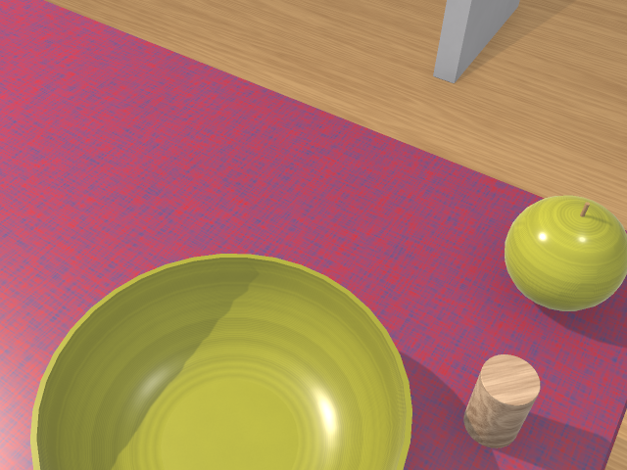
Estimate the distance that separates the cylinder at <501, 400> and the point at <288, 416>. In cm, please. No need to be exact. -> Close to 12 centimeters.
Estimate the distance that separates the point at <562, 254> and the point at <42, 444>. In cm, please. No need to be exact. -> Close to 30 centimeters.
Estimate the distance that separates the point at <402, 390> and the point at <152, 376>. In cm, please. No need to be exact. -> Close to 15 centimeters.
